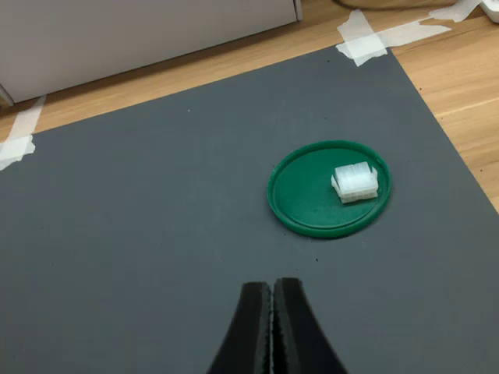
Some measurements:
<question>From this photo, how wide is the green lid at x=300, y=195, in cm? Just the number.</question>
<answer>8.5</answer>
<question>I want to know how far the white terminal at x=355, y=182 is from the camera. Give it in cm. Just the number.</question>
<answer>31.7</answer>
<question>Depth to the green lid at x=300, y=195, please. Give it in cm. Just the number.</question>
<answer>33.5</answer>
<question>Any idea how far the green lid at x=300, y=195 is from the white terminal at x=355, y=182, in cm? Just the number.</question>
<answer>4.0</answer>
